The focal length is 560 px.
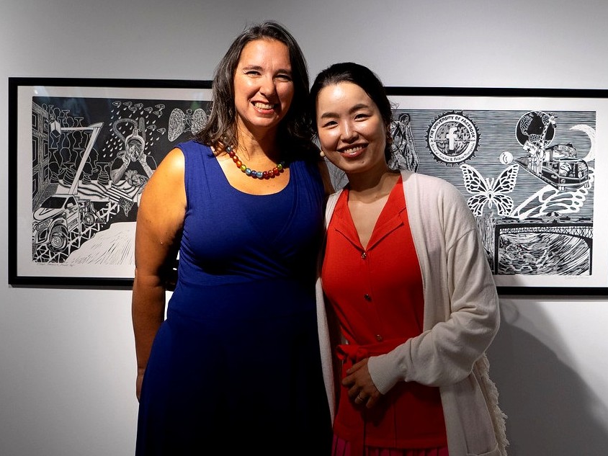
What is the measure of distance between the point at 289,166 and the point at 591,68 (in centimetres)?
110

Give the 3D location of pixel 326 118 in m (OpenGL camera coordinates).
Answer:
(0.05, 0.25, -1.26)

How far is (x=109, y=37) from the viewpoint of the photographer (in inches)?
72.0

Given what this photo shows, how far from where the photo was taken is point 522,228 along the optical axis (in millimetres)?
1830

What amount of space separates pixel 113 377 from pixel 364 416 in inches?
39.6

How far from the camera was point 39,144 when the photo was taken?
1841 millimetres

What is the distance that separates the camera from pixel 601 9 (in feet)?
5.94

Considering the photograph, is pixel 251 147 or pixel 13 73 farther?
pixel 13 73

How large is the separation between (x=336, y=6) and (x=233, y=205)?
874 mm

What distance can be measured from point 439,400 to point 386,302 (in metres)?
0.25

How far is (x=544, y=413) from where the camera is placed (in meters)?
1.88

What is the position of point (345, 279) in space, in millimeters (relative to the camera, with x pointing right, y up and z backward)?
(94, -116, -1272)

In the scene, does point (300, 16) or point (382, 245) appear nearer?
point (382, 245)

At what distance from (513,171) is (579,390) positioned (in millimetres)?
765

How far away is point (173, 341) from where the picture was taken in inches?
53.0

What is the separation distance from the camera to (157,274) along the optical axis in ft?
4.70

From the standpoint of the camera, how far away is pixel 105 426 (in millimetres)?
1904

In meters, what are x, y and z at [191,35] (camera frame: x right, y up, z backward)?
(-0.36, 0.62, -1.82)

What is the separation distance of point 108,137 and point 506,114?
1287 mm

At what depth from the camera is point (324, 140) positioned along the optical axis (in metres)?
1.27
